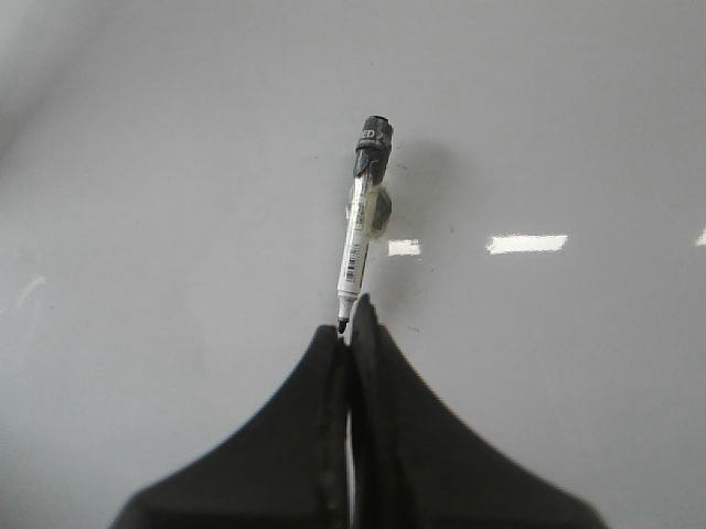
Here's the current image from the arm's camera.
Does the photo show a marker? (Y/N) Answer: Y.
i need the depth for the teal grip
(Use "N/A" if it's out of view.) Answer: N/A
